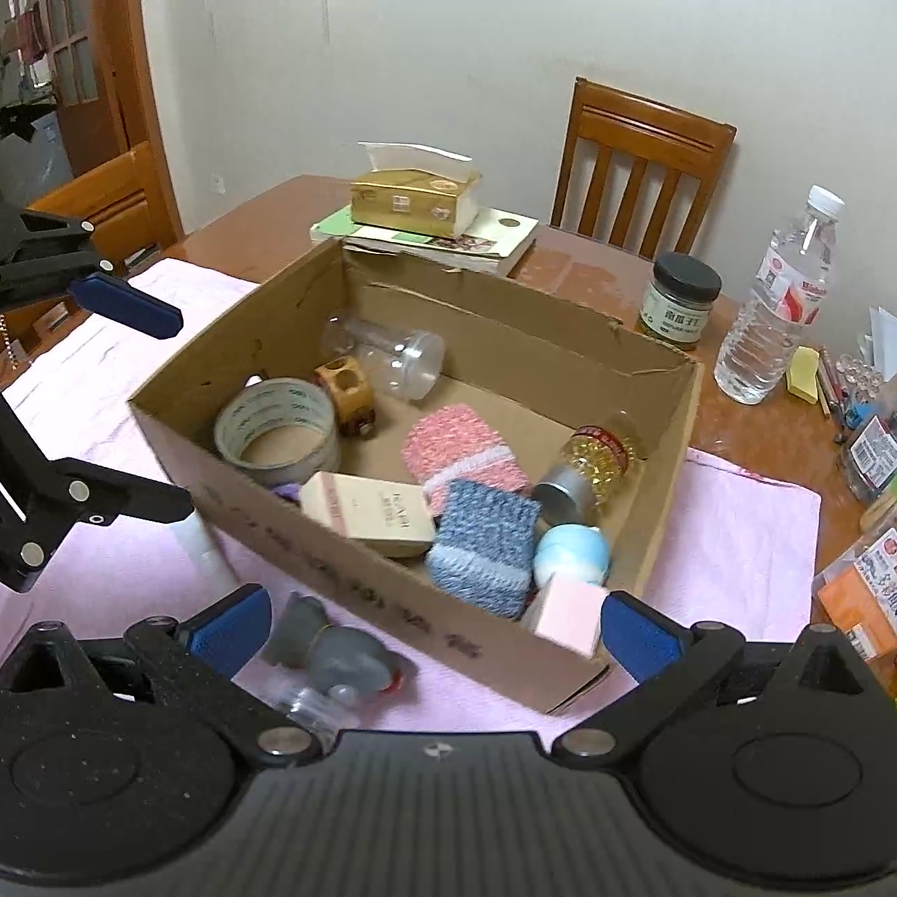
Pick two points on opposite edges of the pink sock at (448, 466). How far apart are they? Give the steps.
Actual size ≈ 6.2 cm
Opposite edges: (419, 483), (501, 438)
Size in the image = √((501 − 419)² + (483 − 438)²) = 94 px
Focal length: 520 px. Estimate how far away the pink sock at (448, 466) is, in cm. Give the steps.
Depth = focal length × actual size ÷ size in the image = 520 × 6.2 ÷ 94 = 34.3 cm
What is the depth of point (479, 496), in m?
0.29
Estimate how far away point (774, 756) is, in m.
0.04
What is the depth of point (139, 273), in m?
0.54
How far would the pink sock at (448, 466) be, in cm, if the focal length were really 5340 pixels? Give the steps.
Depth = focal length × actual size ÷ size in the image = 5340 × 6.2 ÷ 94 = 352.2 cm
